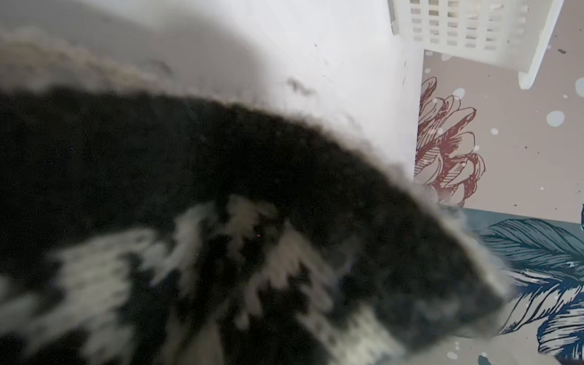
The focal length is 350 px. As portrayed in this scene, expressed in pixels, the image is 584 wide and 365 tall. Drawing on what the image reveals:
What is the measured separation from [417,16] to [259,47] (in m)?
0.227

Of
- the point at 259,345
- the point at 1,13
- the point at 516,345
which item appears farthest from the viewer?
the point at 516,345

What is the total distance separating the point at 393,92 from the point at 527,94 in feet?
1.286

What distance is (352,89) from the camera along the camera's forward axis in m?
0.218

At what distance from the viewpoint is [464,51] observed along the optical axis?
296 millimetres

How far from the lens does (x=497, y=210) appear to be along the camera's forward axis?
63.2 cm

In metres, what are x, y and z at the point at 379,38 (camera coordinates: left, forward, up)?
(-0.068, 0.276, 0.107)

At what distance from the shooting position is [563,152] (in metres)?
0.595

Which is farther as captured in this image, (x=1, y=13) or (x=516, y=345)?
(x=516, y=345)

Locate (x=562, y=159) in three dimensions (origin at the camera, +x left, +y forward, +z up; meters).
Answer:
(-0.429, 0.596, 0.036)

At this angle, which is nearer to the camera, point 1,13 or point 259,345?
point 1,13

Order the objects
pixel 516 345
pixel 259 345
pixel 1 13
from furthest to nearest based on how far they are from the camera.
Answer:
pixel 516 345 → pixel 259 345 → pixel 1 13

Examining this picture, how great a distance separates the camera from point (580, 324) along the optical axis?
59.4 centimetres

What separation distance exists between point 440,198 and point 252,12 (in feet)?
2.074

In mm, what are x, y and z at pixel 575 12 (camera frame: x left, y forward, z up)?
(-454, 585, 259)

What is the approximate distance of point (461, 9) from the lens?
0.261 metres

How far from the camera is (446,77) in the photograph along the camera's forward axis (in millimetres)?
658

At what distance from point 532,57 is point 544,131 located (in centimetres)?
41.6

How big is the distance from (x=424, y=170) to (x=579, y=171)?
0.221 m

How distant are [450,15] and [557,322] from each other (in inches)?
21.62

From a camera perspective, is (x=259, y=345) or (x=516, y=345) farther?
(x=516, y=345)

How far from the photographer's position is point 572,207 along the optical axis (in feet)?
1.945

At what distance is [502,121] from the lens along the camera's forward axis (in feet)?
2.053
